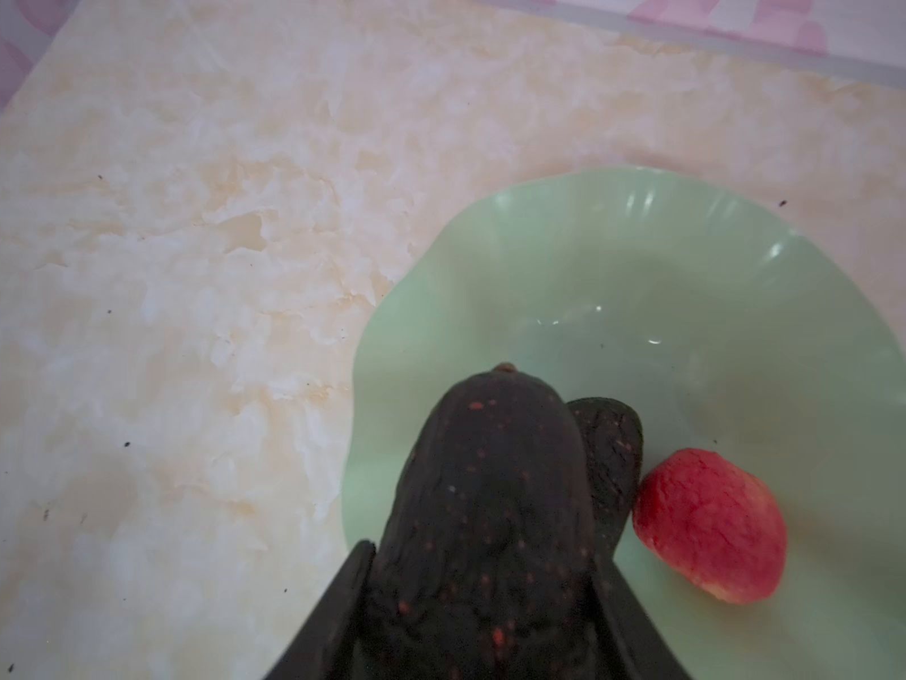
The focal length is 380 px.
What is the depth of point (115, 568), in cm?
22.1
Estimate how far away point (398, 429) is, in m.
0.17
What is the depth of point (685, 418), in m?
0.20
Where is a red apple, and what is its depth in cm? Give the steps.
Position in the image: (708, 515)
Edges: (684, 576), (746, 472)
Size in the image = √((746 - 684)² + (576 - 472)²) = 121 px
Actual size ≈ 4.4 cm
Depth = focal length · actual size / size in the image = 380 · 4.4 / 121 = 13.8 cm
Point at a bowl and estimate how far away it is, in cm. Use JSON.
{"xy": [648, 291], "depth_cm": 19.8}
